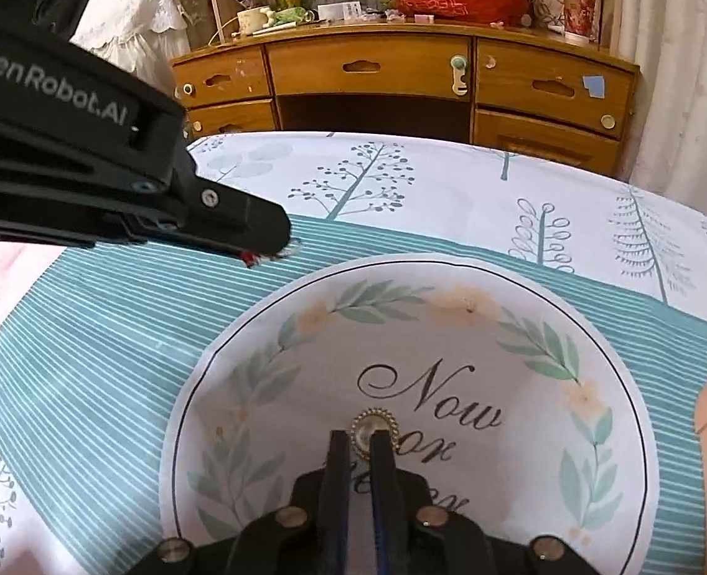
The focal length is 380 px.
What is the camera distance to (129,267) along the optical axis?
23.5cm

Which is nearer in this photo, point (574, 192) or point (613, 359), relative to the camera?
point (613, 359)

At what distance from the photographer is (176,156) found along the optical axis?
71mm

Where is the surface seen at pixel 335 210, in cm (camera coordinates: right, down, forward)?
(-1.2, -5.1, 24.6)

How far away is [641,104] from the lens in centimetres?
53.2

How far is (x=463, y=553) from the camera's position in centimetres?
6.0

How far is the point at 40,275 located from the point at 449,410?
0.348 meters

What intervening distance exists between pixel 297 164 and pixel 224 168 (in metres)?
0.072

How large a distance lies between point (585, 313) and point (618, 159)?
0.737 metres

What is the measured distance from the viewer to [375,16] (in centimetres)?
80.0

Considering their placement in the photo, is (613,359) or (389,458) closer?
(389,458)

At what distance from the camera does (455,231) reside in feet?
0.713

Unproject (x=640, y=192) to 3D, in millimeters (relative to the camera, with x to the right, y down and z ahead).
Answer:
(239, -90, 248)

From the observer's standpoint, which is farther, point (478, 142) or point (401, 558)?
point (478, 142)

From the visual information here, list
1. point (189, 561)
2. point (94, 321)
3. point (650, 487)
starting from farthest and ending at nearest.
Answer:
point (94, 321), point (650, 487), point (189, 561)

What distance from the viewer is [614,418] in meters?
0.123

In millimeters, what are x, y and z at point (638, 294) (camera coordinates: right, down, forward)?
(157, -2, 168)

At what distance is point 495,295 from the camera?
0.582ft

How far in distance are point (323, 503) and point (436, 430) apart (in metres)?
0.063

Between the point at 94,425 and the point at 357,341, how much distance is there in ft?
0.450

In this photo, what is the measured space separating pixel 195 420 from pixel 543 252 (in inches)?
7.84

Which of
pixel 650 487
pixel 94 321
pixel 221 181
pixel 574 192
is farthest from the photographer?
pixel 221 181

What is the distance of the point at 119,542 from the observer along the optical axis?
0.342 ft
